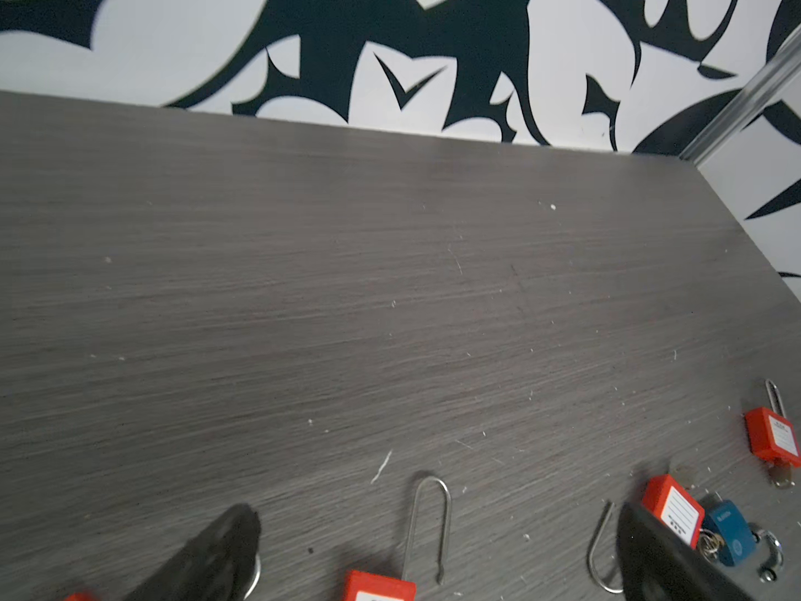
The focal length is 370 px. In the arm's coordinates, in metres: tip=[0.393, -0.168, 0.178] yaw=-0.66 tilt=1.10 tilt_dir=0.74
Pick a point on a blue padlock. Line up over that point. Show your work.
Blue padlock: pixel (724, 520)
Where the gripper would land: (343, 565)
Gap right in the picture ≈ 0.310 m
Gap up in the picture ≈ 0.030 m
Picture right, in the arm's axes = (cos(yaw), sin(yaw)) = (cos(-0.66), sin(-0.66)) = (0.790, -0.613)
Picture up, in the arm's axes = (-sin(yaw), cos(yaw)) = (0.613, 0.790)
Move = gap right * picture right + gap up * picture up = 0.310 * (0.790, -0.613) + 0.030 * (0.613, 0.790) = (0.263, -0.166) m
Target = tip + move = (0.393, -0.168) + (0.263, -0.166) = (0.656, -0.334) m
Length of the move = sqrt(0.263^2 + (-0.166)^2) = 0.311 m
Already lined up (within 0.02 m)? 0.311 >= 0.02, so no
